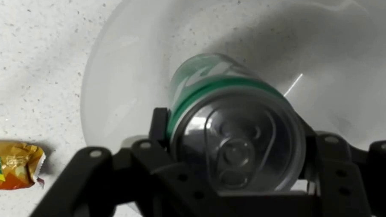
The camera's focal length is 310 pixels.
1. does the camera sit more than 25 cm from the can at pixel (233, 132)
no
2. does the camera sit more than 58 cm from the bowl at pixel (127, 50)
no
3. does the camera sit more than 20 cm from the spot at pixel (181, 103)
no
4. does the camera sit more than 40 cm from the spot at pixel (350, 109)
no
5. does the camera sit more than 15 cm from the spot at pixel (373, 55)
yes
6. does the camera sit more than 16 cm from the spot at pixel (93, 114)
yes
